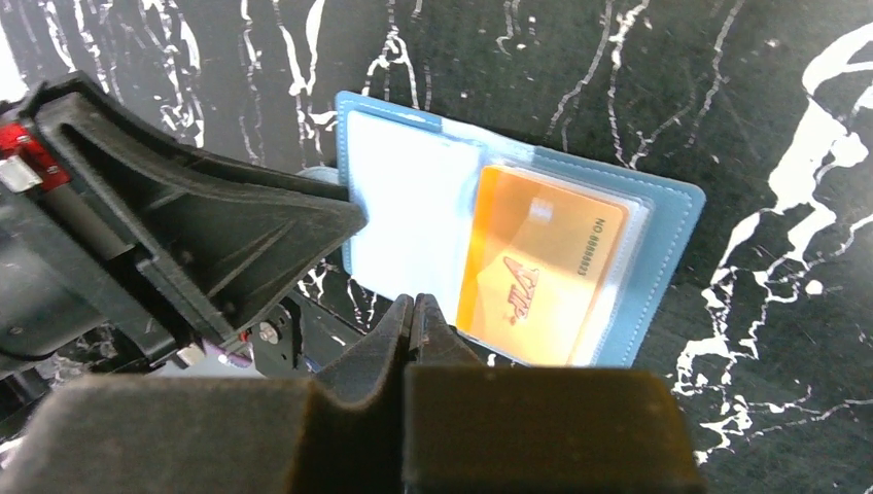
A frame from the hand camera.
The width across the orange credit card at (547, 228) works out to 5.6 centimeters.
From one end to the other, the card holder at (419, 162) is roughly 13.9 centimeters.
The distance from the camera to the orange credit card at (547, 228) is 17.3 centimeters.
